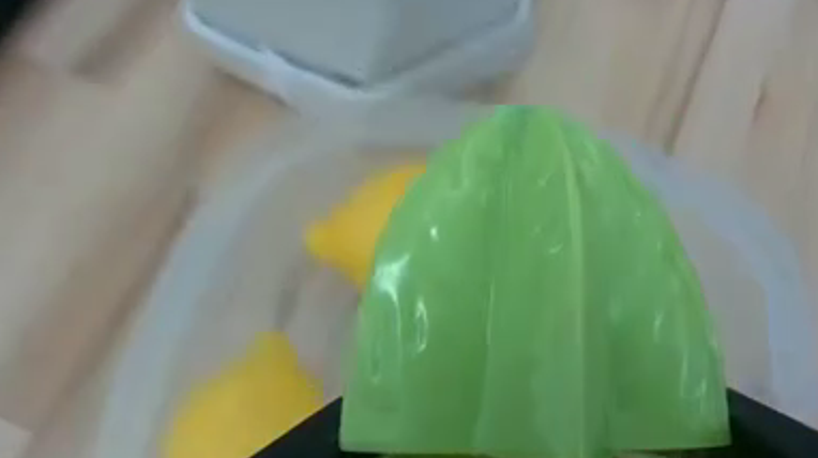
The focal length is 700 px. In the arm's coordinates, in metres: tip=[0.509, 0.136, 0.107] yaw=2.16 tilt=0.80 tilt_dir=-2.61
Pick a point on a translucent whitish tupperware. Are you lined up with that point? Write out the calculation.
Translucent whitish tupperware: at (771, 307)
Where the gripper would land if it went straight down: (530, 413)
Offset right in the image ≈ 0.076 m
Offset up in the image ≈ 0.047 m
Image right, in the arm's axes = (cos(yaw), sin(yaw)) = (cos(2.16), sin(2.16)) = (-0.556, 0.831)
Image up, in the arm's axes = (-sin(yaw), cos(yaw)) = (-0.831, -0.556)
Move = offset right * image right + offset up * image up = 0.076 * (-0.556, 0.831) + 0.047 * (-0.831, -0.556) = (-0.081, 0.037) m
Goal = tip + move = (0.509, 0.136) + (-0.081, 0.037) = (0.428, 0.173) m
Length of the move = sqrt((-0.081)^2 + 0.037^2) = 0.089 m
Lined up (within 0.02 m)? 0.089 >= 0.02, so no
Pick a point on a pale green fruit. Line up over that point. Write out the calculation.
Pale green fruit: at (538, 392)
Where the gripper would land if it went straight down: (530, 413)
Offset right in the image ≈ -0.004 m
Offset up in the image ≈ -0.007 m (measured in the arm's xy plane; from this camera angle, the point appears above the landing spot)
Image right, in the arm's axes = (cos(yaw), sin(yaw)) = (cos(2.16), sin(2.16)) = (-0.556, 0.831)
Image up, in the arm's axes = (-sin(yaw), cos(yaw)) = (-0.831, -0.556)
Move = offset right * image right + offset up * image up = -0.004 * (-0.556, 0.831) + (-0.007) * (-0.831, -0.556) = (0.008, 0.001) m
Goal = tip + move = (0.509, 0.136) + (0.008, 0.001) = (0.517, 0.137) m
Length of the move = sqrt(0.008^2 + 0.001^2) = 0.008 m
Already lined up (within 0.02 m)? 0.008 < 0.02, so yes
